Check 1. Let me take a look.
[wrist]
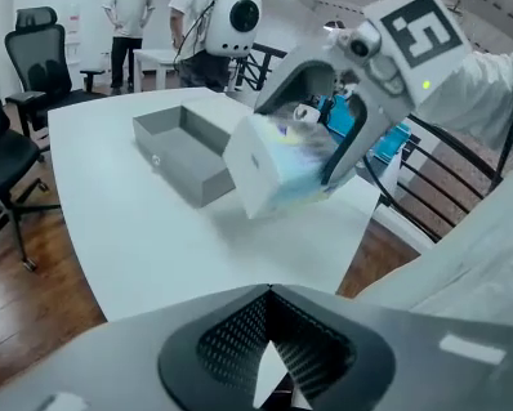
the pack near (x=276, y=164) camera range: 6.6 inches
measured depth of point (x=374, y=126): 6.0 inches
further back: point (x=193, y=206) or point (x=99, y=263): point (x=193, y=206)
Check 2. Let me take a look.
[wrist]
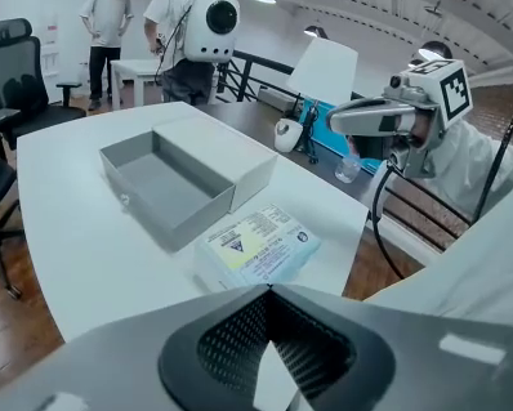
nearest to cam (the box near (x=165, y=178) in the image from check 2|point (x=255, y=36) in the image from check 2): the box near (x=165, y=178) in the image from check 2
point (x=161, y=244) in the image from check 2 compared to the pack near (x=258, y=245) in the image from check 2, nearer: the pack near (x=258, y=245) in the image from check 2
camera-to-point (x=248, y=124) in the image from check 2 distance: 27.5 inches
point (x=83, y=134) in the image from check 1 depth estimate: 13.5 inches
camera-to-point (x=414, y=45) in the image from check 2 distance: 67.8 inches
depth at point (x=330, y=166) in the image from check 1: 7.1 inches
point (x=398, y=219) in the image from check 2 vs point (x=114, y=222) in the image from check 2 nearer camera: point (x=114, y=222) in the image from check 2
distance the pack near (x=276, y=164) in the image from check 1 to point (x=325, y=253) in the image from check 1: 7.7 inches
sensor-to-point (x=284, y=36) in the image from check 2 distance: 101.8 inches
